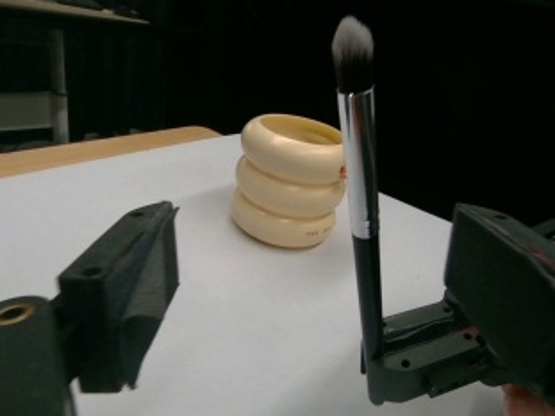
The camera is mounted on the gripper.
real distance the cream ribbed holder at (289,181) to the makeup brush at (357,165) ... 226mm
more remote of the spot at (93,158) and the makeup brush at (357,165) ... the spot at (93,158)
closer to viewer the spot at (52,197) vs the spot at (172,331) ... the spot at (172,331)
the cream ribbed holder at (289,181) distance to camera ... 317mm
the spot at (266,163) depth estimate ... 313mm
